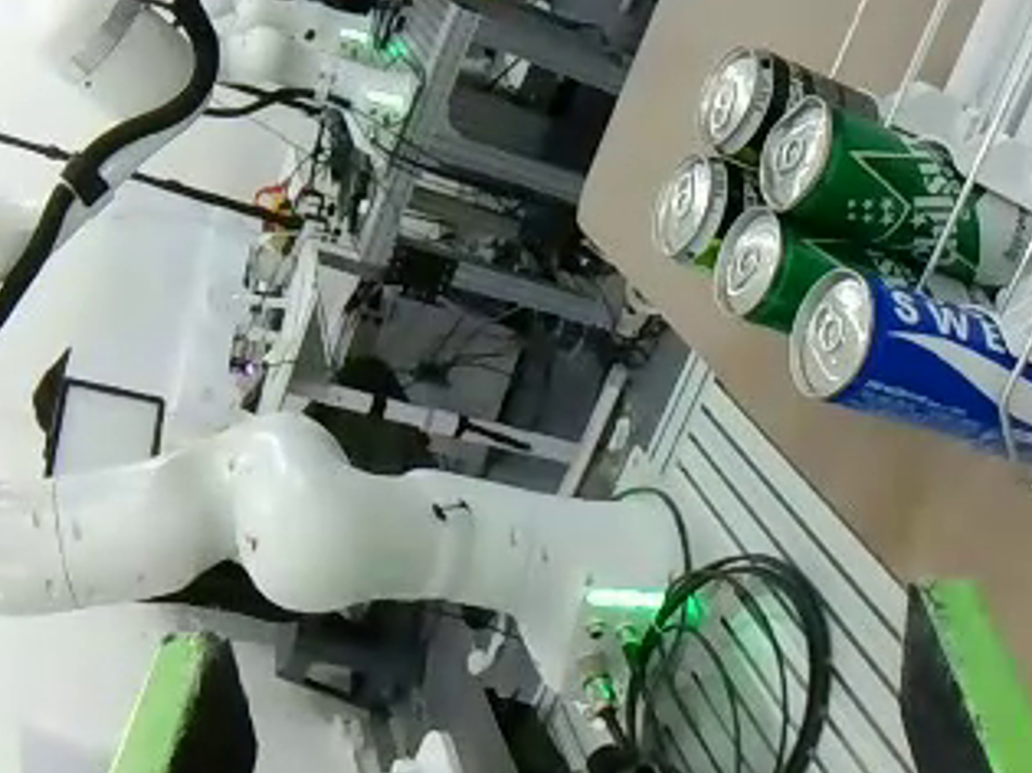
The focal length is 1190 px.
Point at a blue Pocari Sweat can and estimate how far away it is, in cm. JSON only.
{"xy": [879, 348], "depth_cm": 43.4}
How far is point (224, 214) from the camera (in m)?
3.26
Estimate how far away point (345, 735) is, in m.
3.35
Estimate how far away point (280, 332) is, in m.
2.74
